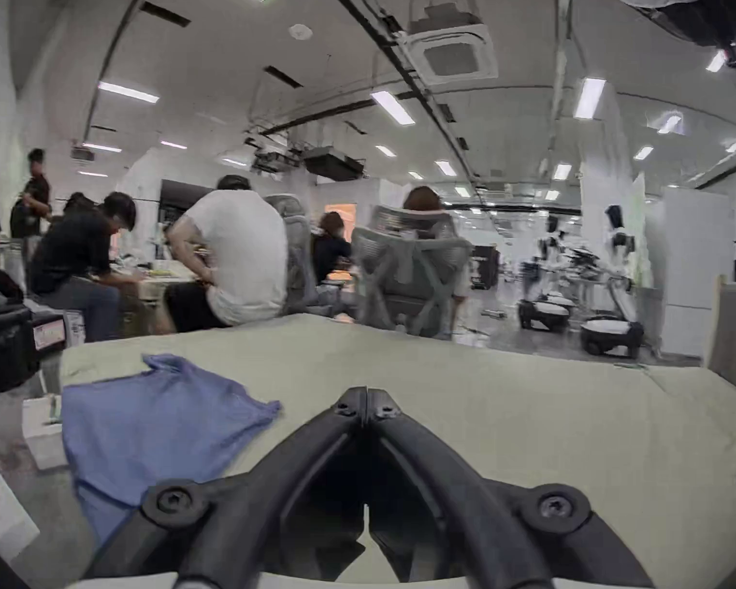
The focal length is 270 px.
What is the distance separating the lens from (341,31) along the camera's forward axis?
338.1cm

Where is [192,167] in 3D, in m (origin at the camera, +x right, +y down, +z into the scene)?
(-4.512, -3.121, 5.585)

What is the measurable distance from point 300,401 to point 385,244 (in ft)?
2.306

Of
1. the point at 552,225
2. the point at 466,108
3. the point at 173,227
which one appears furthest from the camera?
the point at 466,108

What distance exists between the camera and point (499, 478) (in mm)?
340

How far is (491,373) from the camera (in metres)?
0.772

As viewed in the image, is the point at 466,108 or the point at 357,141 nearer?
the point at 466,108

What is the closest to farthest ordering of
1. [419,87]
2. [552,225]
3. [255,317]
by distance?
[255,317] < [552,225] < [419,87]

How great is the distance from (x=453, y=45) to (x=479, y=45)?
0.302m

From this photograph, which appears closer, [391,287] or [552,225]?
[391,287]

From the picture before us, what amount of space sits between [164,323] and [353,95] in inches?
247.50

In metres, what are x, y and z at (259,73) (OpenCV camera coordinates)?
(-2.443, -4.790, 4.435)

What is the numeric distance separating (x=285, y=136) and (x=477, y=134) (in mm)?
5356

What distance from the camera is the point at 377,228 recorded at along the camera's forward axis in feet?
3.643

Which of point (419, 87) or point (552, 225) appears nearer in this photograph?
point (552, 225)

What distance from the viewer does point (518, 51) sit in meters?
3.159

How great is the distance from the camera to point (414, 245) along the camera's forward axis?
3.321ft

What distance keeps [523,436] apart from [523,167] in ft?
28.494

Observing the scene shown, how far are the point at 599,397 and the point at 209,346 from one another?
1.192 meters

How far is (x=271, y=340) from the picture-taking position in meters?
0.975

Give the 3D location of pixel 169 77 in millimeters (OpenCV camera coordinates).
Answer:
(-4450, -4618, 3664)

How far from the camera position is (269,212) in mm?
1283

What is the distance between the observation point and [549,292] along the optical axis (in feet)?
10.896
